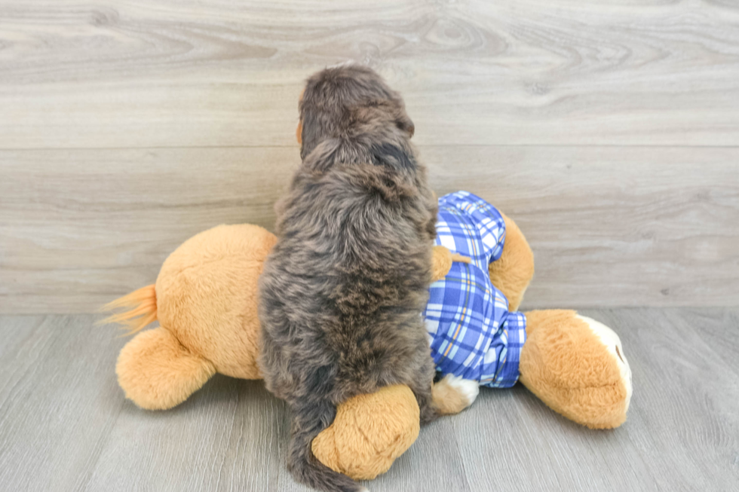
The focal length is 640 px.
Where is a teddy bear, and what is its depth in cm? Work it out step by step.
Location: (452, 319)
Endpoints: (105, 319), (621, 346)
Apparent span = sqrt((621 - 105)^2 + (346 - 319)^2) = 517 px
True span ≈ 45.0 cm
Distance from the camera = focal length * true span / apparent span = 640 * 45.0 / 517 = 55.7 cm
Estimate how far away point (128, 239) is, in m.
0.684
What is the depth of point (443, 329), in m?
0.552
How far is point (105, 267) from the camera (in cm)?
69.8
